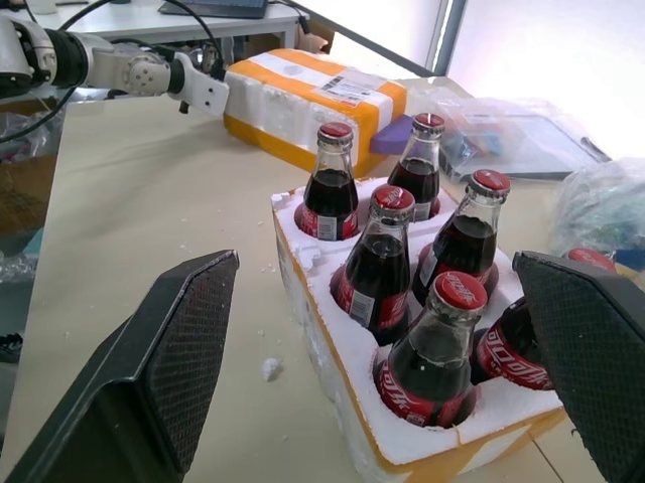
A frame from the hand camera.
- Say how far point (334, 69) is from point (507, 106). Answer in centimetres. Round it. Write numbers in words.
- thirty centimetres
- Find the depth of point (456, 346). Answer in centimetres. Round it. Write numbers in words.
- twenty centimetres
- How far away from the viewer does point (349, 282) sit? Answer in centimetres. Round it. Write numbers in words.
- twenty-eight centimetres
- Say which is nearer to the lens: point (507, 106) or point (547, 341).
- point (547, 341)
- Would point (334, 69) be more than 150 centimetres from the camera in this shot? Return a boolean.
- false
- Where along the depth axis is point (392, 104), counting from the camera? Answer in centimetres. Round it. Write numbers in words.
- fifty-seven centimetres
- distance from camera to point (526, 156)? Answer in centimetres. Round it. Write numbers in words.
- sixty-one centimetres
